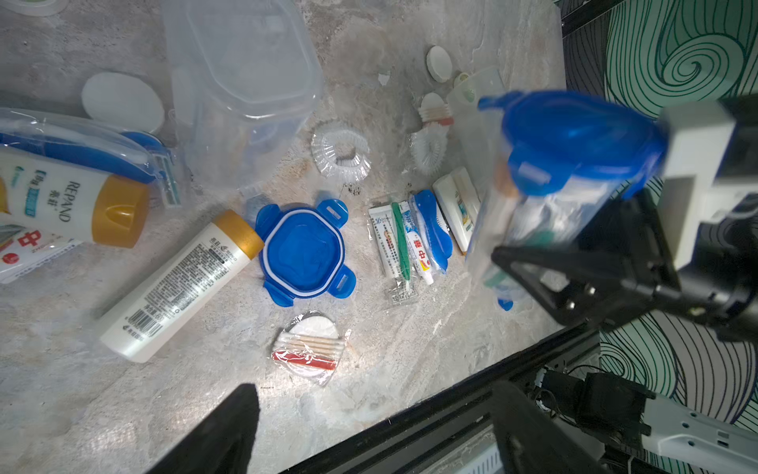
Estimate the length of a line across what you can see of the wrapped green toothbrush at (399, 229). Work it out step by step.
True size ≈ 9.5 cm
Endpoints: (395, 202), (407, 280)
Apparent size = √((407 - 395)² + (280 - 202)²) = 79 px
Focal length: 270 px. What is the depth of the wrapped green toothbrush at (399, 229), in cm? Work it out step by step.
Depth = focal length × true size / apparent size = 270 × 9.5 / 79 = 32.5 cm
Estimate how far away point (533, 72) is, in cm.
55.7
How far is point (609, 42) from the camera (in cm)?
63.2
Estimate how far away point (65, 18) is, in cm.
19.0
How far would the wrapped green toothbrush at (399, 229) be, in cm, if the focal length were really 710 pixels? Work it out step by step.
Depth = focal length × true size / apparent size = 710 × 9.5 / 79 = 85.4 cm
